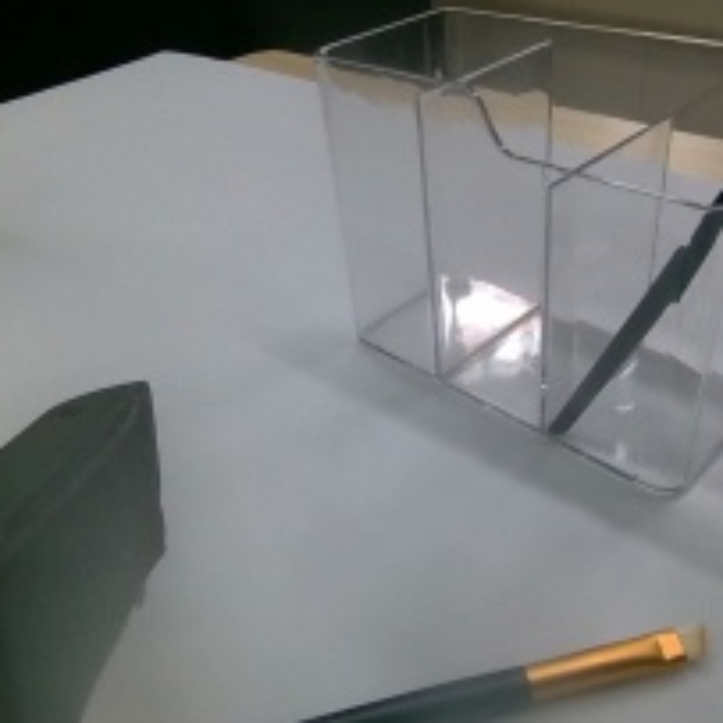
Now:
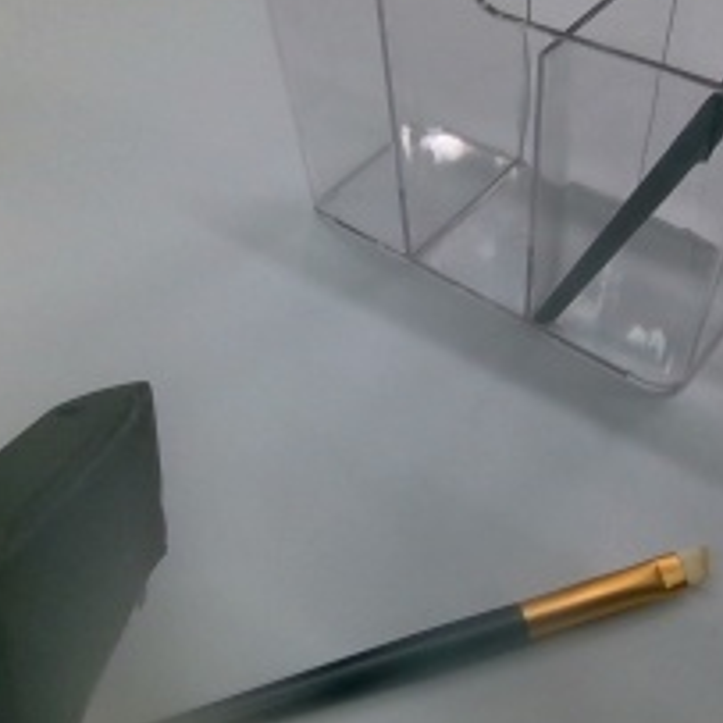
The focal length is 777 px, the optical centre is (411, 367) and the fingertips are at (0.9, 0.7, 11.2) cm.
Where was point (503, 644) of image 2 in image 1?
[507, 705]
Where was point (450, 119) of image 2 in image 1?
[482, 271]
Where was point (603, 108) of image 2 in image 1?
[606, 248]
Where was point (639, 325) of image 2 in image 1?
[642, 436]
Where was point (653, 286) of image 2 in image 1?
[653, 404]
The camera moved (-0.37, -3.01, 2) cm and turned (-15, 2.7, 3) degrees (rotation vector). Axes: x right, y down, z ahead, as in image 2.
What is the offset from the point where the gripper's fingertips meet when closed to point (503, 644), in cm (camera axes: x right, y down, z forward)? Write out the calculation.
Match in image 1: (507, 705)
Lens distortion: small
Corrected for the turn = (507, 705) rotated by (15, -2.7, -3) degrees = (475, 478)
Shift in y = 478 − 644 = -166 px
Pixels from centre = 478 − 367 = 111 px
Depth = (focal length × move down − pixels from centre × move ahead) ÷ shift = (777 × (-3.01) − 111 × 2) ÷ (-166) = (-2338.77 − 222) ÷ (-166) = -2560.77 ÷ (-166) = 15.4 cm
Right of the camera = (x − centre x) × depth ÷ focal length = (503 − 411) × 15.4 ÷ 777 = 1.8 cm
Down from the camera = (y − centre y) × depth ÷ focal length = (644 − 367) × 15.4 ÷ 777 = 5.5 cm
From the fingertips = (right, down, depth) − fingertips = (1.8, 5.5, 15.4) − (0.9, 0.7, 11.2) = (0.9, 4.8, 4.2) cm
Would closing now pinch that exact spot? no
